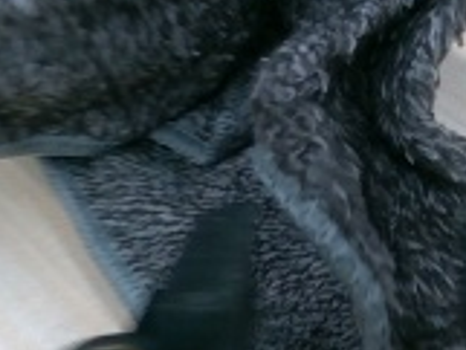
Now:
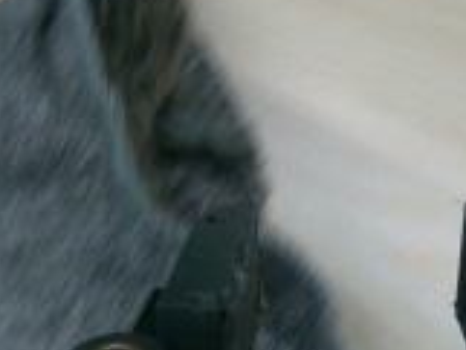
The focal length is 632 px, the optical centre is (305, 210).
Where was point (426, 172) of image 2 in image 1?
out of view
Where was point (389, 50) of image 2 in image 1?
out of view
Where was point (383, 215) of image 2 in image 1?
out of view
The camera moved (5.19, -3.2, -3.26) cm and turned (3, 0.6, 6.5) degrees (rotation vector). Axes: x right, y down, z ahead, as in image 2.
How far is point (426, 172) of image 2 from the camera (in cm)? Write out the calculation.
In image 1: out of view, so can't triangulate
Depth ~ 21.8 cm
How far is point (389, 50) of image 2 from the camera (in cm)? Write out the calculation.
In image 1: out of view, so can't triangulate
Depth ~ 24.8 cm
